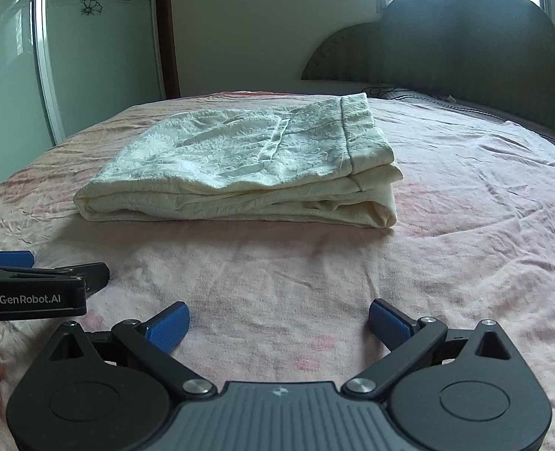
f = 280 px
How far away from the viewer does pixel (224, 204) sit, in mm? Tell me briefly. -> About 211 mm from the camera.
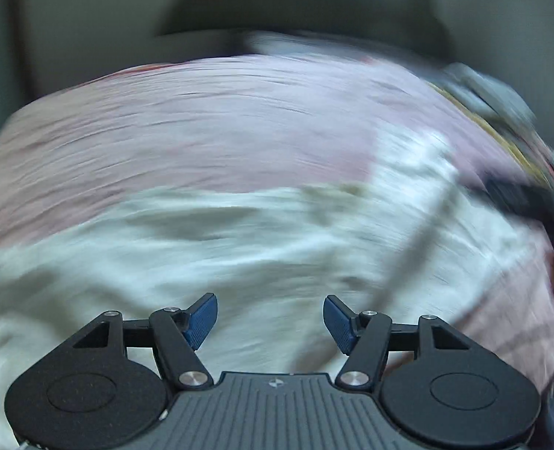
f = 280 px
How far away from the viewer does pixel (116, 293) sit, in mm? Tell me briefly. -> About 205 mm from the camera.
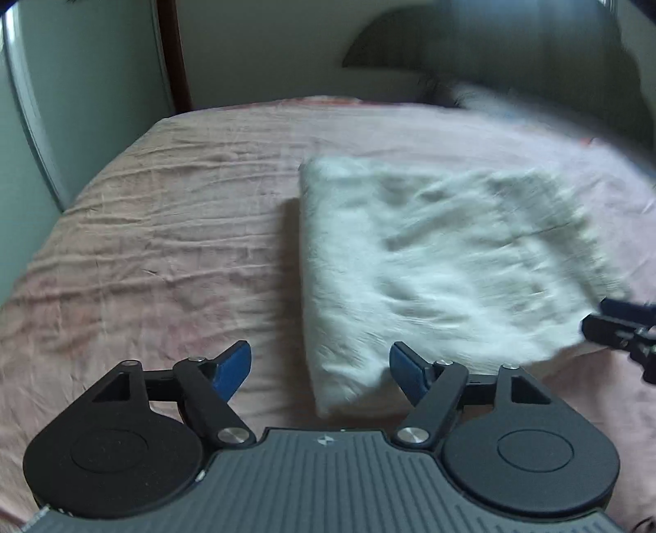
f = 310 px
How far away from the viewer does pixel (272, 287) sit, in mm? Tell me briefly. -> About 233 mm from the camera.
